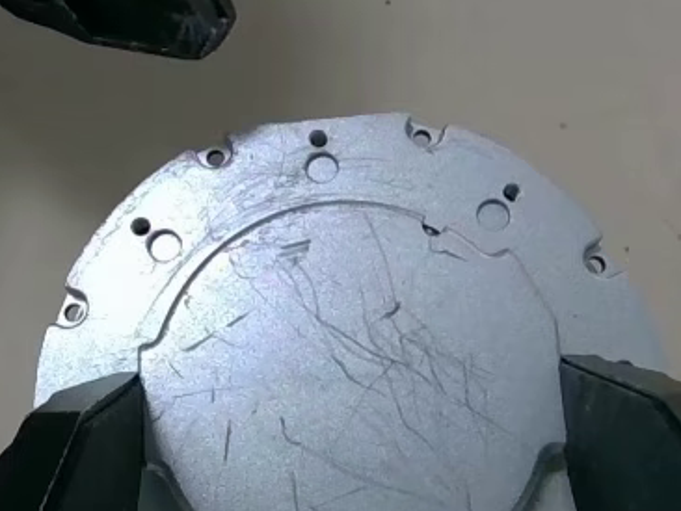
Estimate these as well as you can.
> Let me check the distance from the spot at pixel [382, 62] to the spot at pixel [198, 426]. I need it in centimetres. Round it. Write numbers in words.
Nine centimetres.
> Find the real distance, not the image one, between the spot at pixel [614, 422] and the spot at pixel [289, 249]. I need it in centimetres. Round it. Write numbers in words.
Five centimetres.
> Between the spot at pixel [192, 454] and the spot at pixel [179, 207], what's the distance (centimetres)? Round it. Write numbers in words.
Three centimetres.
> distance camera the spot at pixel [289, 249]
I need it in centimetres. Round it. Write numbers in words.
Ten centimetres.
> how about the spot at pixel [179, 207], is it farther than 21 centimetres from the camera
No.
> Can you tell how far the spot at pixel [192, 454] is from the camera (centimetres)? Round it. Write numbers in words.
Nine centimetres.
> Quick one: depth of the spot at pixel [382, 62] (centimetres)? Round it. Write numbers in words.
Sixteen centimetres.
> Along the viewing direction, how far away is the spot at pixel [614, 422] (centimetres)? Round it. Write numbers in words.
Eight centimetres.
